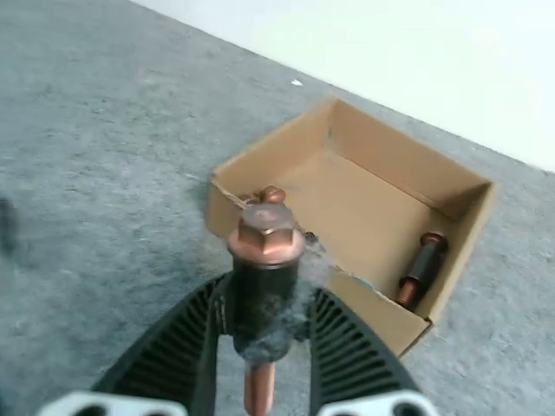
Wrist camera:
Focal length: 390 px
**Work out how far the box @ column 372, row 308 is from the camera's viewpoint. Measure in centimeters. A rough figure will do. Say it as you would aloud.**
twenty-one centimetres

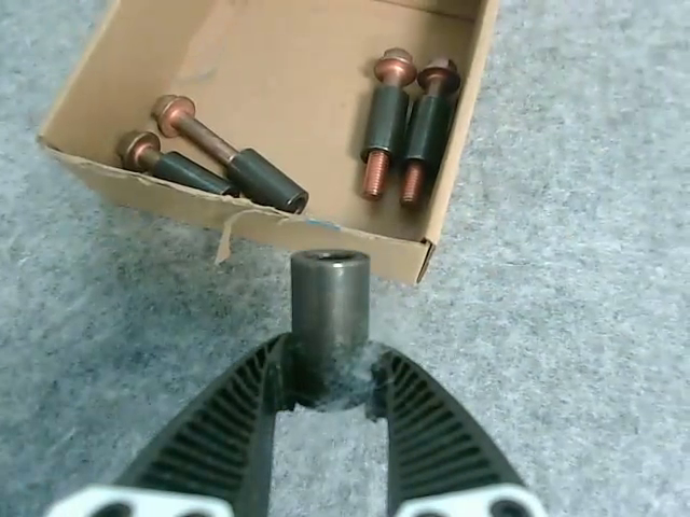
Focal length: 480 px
**Work out how far the dark sleeve @ column 329, row 296 is from the camera's viewpoint. Measure in centimeters. A rough figure will do. Say it as you would aloud.**
ten centimetres

